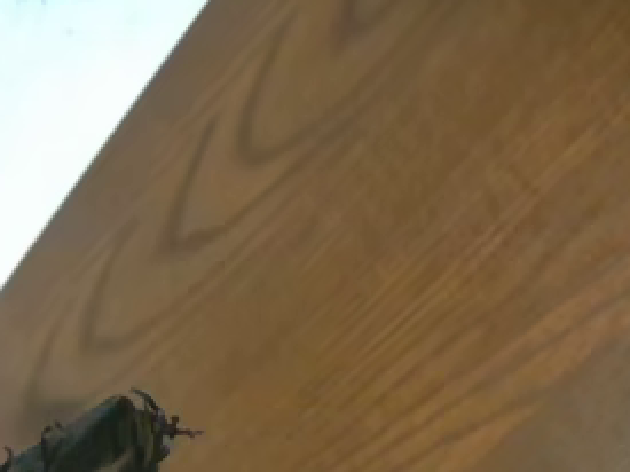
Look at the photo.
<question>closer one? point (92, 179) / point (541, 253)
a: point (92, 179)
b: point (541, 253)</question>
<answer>b</answer>
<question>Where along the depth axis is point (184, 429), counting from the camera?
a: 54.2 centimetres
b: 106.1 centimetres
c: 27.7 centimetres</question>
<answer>a</answer>
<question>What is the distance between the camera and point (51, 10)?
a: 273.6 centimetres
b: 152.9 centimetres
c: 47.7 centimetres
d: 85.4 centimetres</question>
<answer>c</answer>
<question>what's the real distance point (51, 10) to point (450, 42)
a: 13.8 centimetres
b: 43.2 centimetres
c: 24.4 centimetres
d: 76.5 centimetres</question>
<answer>c</answer>
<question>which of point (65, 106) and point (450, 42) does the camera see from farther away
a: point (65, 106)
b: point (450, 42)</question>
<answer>a</answer>
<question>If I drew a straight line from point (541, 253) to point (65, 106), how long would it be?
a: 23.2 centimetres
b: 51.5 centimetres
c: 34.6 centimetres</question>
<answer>c</answer>
